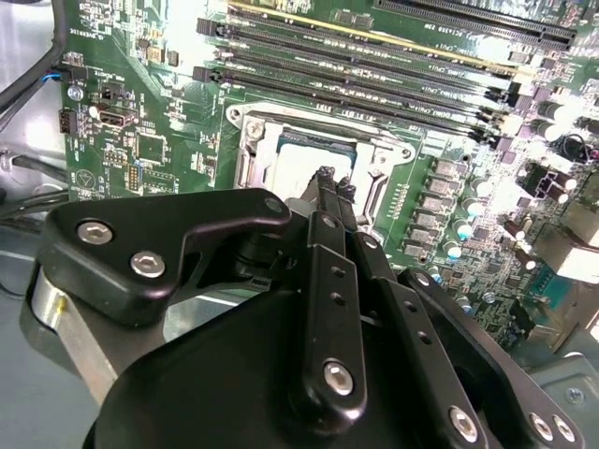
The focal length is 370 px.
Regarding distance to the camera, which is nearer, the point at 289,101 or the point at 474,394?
the point at 474,394

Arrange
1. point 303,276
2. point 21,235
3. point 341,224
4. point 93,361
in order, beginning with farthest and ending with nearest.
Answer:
point 21,235, point 341,224, point 303,276, point 93,361

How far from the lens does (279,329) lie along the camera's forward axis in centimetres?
7.7

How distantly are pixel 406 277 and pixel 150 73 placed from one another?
0.540 feet

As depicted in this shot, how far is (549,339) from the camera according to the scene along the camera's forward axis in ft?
0.71

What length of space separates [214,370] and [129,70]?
183 mm

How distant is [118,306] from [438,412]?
0.06 m

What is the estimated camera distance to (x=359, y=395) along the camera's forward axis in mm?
61

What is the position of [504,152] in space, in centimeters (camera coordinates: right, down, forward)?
(10.9, -3.7, 19.6)

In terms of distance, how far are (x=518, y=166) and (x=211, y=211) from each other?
0.18m

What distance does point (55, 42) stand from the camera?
6.92 inches

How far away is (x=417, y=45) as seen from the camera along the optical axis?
17.6 centimetres

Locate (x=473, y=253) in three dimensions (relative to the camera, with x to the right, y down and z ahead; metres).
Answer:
(0.106, 0.018, 0.223)

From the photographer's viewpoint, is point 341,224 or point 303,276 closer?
point 303,276

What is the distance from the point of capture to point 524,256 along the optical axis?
21.5 cm

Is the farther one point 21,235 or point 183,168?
point 21,235

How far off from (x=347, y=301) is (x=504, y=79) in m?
0.15

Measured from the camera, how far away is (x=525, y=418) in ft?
0.25

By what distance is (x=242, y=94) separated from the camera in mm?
193

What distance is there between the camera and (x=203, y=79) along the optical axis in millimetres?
191

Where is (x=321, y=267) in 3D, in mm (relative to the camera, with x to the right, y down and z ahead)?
(6, 11, 89)

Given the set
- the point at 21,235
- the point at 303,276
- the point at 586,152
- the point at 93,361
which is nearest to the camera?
the point at 93,361

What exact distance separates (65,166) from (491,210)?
0.867ft
